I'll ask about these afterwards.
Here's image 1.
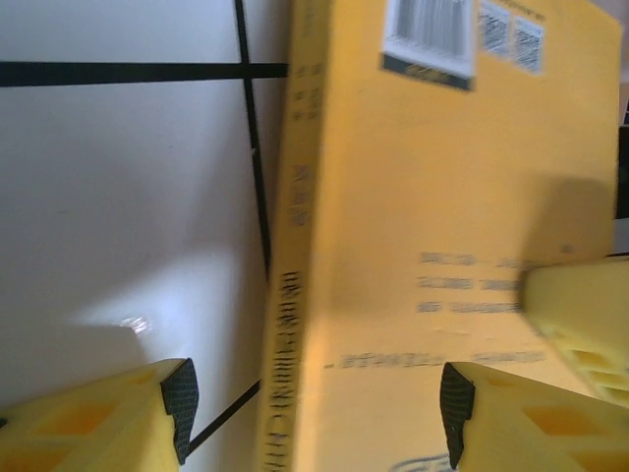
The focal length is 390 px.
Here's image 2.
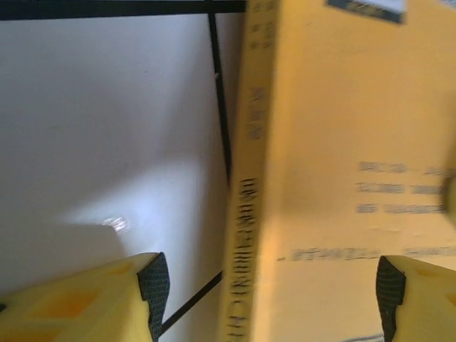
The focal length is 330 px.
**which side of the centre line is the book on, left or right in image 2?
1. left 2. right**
2

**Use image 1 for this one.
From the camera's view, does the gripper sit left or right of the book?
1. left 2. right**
1

